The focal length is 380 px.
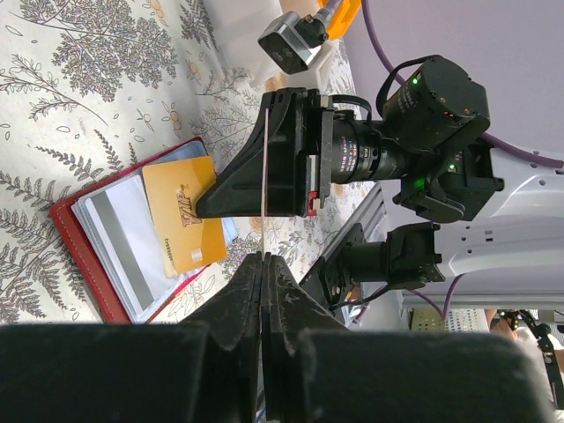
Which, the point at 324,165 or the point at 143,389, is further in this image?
the point at 324,165

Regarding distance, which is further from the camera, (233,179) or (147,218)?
(233,179)

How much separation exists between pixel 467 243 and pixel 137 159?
0.421 m

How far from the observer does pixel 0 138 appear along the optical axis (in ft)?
0.658

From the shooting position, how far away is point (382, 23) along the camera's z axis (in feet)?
2.482

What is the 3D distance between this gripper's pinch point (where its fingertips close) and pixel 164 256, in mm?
156

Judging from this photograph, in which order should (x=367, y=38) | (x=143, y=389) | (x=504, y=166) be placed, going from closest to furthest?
1. (x=143, y=389)
2. (x=504, y=166)
3. (x=367, y=38)

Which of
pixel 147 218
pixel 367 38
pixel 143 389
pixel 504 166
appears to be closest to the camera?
pixel 143 389

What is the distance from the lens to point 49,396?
0.094ft

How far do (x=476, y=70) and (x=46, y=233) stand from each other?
760 millimetres

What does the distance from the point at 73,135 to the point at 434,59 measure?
0.870ft

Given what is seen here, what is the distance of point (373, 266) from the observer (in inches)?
22.78

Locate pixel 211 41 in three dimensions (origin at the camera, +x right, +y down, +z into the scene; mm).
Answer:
(-71, -173, 383)

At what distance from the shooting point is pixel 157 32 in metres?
0.316

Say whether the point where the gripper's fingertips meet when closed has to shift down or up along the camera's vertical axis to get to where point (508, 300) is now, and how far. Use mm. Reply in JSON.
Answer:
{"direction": "down", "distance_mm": 171}

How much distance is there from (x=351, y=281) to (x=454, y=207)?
27.7 centimetres

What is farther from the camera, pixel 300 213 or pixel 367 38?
pixel 367 38

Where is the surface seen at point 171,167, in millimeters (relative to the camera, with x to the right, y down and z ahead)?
(-84, -33, 285)

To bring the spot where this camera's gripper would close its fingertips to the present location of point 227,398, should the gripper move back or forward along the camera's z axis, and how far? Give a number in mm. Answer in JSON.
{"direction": "back", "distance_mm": 94}

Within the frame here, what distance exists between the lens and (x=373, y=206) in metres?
0.810

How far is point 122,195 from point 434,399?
0.846ft

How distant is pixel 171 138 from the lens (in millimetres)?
316

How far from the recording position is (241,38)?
37.5 cm

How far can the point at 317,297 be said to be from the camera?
51.6cm

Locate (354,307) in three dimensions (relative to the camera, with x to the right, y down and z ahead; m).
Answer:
(0.119, 0.159, 0.626)

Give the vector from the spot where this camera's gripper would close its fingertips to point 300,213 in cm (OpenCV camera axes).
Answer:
(2.2, -1.9, 15.7)
